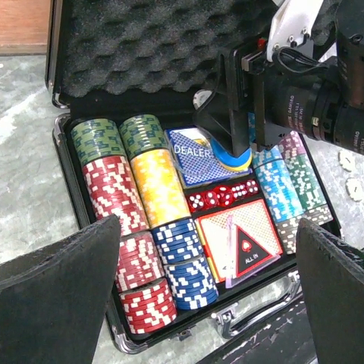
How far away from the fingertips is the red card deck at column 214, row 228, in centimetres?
18.1cm.
